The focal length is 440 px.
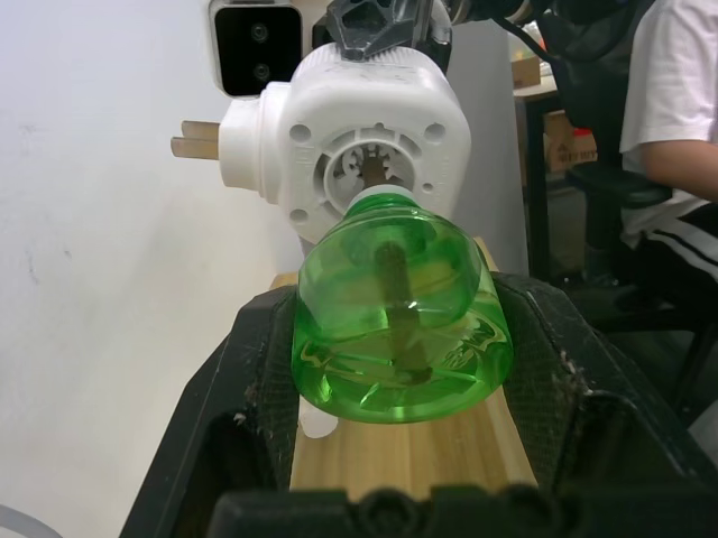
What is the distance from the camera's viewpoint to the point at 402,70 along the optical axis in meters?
0.122

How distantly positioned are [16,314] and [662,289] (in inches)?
42.97

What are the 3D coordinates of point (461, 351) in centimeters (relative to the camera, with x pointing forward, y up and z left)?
(8.5, -1.6, -2.0)

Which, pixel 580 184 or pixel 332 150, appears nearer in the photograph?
pixel 332 150

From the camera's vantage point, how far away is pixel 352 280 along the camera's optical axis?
89mm

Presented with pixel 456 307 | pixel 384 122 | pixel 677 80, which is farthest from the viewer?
pixel 677 80

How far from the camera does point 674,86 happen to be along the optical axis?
80.4 centimetres

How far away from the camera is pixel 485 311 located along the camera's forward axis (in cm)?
8.4

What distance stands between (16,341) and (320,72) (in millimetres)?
233

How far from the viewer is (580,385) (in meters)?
0.062

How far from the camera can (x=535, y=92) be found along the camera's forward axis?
96.7 centimetres

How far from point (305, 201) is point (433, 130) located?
0.135ft

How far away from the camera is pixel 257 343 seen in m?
0.075

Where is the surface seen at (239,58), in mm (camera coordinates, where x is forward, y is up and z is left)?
(190, 91, 52)

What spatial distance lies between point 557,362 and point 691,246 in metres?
1.065

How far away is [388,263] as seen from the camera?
8.8cm

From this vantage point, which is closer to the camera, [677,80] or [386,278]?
[386,278]
